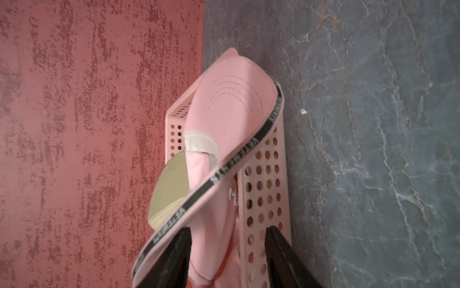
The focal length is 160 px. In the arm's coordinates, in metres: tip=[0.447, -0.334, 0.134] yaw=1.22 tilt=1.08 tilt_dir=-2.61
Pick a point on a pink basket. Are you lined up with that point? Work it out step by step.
Pink basket: at (262, 178)
Spot straight below the gripper: (327, 204)
Gap right in the picture ≈ -0.038 m
Gap up in the picture ≈ 0.025 m
Picture right, in the arm's axes = (cos(yaw), sin(yaw)) = (cos(1.22), sin(1.22)) = (0.344, 0.939)
Picture up, in the arm's axes = (-sin(yaw), cos(yaw)) = (-0.939, 0.344)
Move = gap right × picture right + gap up × picture up = -0.038 × (0.344, 0.939) + 0.025 × (-0.939, 0.344) = (-0.037, -0.027) m
Goal = tip + move = (0.447, -0.334) + (-0.037, -0.027) = (0.410, -0.361) m
Distance to move = √((-0.037)² + (-0.027)²) = 0.046 m
Lined up (within 0.02 m)? 0.046 ≥ 0.02, so no
